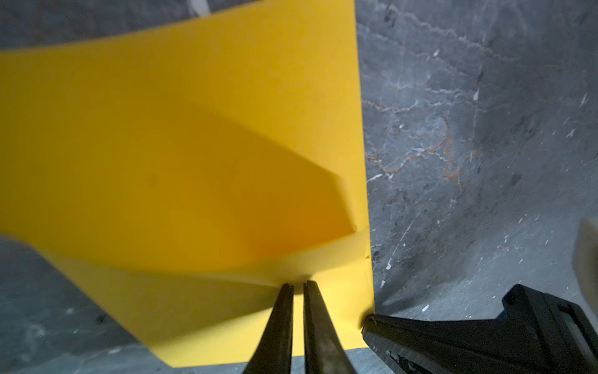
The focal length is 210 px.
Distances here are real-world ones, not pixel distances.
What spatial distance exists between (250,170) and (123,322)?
0.06 metres

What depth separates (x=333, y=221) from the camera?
0.288ft

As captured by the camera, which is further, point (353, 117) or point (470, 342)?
point (470, 342)

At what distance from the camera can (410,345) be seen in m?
0.11

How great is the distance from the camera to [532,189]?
169mm

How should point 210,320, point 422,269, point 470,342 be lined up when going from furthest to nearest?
point 422,269
point 470,342
point 210,320

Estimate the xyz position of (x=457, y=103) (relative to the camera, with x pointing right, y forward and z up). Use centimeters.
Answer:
(7.3, 9.5, 3.1)

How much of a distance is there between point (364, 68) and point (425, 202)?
0.08 metres

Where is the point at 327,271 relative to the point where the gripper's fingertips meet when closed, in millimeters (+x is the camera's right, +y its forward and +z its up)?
(14, 4, 9)

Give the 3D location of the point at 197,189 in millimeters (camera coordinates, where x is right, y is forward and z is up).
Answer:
(-30, 63, -3)

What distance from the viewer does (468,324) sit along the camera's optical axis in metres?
0.11

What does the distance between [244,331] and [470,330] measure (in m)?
0.12

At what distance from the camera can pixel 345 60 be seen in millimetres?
66

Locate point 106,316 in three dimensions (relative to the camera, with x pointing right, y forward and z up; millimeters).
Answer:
(-61, 67, -42)

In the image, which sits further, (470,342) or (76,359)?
(470,342)

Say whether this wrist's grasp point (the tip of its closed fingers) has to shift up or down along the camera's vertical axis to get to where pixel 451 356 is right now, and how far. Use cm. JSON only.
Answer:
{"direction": "down", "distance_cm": 3.2}

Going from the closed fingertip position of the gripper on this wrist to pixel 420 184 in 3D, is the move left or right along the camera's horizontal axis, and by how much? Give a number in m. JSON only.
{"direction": "right", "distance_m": 0.064}

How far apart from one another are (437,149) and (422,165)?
10 millimetres

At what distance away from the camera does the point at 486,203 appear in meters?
0.14

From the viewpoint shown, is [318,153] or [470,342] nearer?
[318,153]

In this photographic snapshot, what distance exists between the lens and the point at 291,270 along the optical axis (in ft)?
0.29

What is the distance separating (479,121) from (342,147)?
8.4cm

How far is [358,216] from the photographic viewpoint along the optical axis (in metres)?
0.09

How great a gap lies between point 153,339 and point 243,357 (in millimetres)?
43

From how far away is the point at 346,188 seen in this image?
8.4cm

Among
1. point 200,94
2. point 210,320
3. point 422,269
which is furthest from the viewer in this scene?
point 422,269

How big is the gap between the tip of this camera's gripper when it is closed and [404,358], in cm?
8.6
